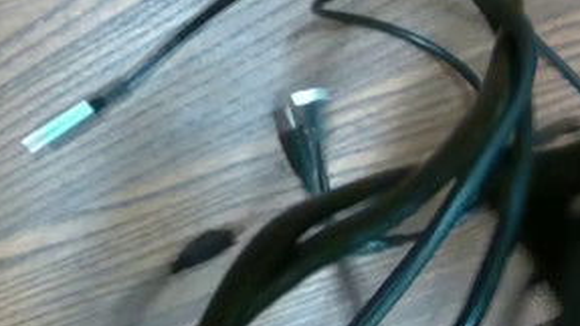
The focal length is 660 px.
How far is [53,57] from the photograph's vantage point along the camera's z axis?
14.00 inches

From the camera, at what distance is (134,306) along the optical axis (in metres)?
0.366

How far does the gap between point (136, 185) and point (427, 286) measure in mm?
178

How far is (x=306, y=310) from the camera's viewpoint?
38.4 cm

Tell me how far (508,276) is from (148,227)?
210 millimetres

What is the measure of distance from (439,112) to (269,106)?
9.7 centimetres

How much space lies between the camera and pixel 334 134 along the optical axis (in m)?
0.384

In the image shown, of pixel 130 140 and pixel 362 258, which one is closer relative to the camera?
pixel 130 140

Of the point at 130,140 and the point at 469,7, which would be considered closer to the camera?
the point at 130,140

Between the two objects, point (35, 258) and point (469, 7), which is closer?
point (35, 258)

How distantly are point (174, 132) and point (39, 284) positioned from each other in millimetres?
117

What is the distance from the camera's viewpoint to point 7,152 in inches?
13.85

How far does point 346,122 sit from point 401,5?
0.238 ft

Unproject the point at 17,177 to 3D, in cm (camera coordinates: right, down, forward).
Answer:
(-15.5, 0.8, 35.3)

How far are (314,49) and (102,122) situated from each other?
0.127 metres

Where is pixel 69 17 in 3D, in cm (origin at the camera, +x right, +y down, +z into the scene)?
(-12.4, -8.2, 35.7)

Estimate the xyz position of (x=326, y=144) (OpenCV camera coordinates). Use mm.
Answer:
(19, -10, 383)

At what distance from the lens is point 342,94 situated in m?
0.384

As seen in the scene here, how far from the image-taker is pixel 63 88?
14.05 inches

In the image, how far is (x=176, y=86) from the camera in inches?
14.48

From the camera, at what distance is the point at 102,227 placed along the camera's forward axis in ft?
1.188
